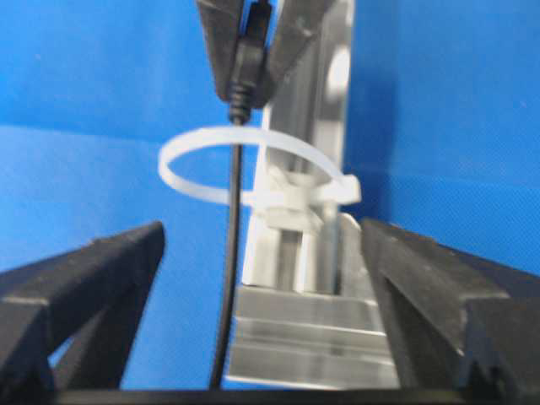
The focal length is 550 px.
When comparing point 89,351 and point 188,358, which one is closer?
point 89,351

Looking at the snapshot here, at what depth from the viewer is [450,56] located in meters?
0.23

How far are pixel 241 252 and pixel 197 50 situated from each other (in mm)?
93

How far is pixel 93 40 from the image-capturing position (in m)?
0.24

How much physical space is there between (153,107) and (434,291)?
16.2 centimetres

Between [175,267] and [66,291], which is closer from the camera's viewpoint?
[66,291]

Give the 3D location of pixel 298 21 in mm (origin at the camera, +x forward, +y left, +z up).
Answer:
(143, -8, 49)

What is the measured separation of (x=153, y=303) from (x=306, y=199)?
71 millimetres

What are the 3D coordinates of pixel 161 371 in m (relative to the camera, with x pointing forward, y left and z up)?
(0.193, 0.037, -0.057)

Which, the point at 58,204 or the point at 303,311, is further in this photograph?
the point at 58,204

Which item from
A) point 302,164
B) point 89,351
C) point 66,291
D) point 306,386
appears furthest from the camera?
point 302,164

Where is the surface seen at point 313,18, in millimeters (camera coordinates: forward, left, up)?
(142, -12, 50)

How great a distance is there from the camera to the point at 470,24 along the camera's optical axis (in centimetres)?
23.9

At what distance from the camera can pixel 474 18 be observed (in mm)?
240

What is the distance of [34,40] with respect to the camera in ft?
0.79

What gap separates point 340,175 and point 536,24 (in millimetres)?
137

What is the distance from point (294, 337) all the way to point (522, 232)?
99mm

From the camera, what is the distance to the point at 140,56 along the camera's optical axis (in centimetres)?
23.7

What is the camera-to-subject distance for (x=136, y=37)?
0.24 meters

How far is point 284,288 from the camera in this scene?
0.18 meters

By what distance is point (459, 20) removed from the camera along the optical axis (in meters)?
0.24

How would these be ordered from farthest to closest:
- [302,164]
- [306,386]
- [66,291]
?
[302,164], [306,386], [66,291]

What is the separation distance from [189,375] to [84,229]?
6.9 cm
